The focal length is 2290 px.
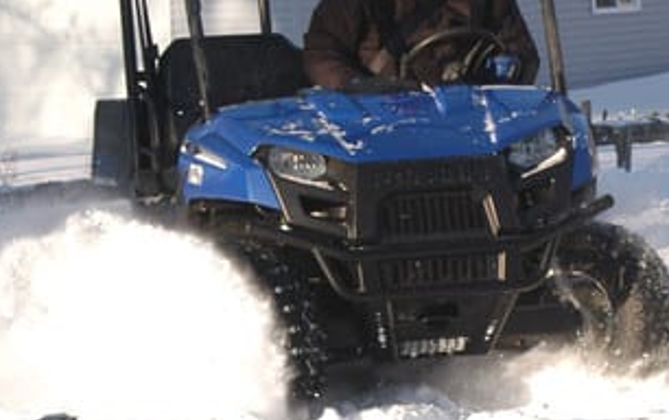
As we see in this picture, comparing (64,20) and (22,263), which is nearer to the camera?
(22,263)

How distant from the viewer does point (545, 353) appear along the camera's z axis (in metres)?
9.35

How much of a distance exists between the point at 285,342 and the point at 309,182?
61 centimetres

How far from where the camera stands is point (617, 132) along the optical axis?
17.2 m

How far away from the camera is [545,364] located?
936 cm

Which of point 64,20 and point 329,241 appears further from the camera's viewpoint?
point 64,20

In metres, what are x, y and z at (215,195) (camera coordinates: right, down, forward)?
(-0.46, -0.06, 8.93)

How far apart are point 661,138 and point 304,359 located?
9618 millimetres

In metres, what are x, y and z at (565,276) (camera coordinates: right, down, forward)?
(0.91, 0.26, 9.04)

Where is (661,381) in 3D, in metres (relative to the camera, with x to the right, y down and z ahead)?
(1.28, 0.67, 8.97)

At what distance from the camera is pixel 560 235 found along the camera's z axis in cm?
867

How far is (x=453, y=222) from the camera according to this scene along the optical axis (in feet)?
27.8

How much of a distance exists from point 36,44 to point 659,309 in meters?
19.1

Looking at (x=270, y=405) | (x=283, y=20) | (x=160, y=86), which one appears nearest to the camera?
(x=270, y=405)

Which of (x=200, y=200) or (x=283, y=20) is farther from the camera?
(x=283, y=20)

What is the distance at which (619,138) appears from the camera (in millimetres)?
17251

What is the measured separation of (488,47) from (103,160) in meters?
2.23

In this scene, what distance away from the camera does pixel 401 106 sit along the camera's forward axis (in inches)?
352

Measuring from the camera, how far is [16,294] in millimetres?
9790

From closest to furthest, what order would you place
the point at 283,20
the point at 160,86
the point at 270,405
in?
the point at 270,405 → the point at 160,86 → the point at 283,20

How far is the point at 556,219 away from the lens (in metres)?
8.67

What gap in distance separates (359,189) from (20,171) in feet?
49.6

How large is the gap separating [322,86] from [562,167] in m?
1.25
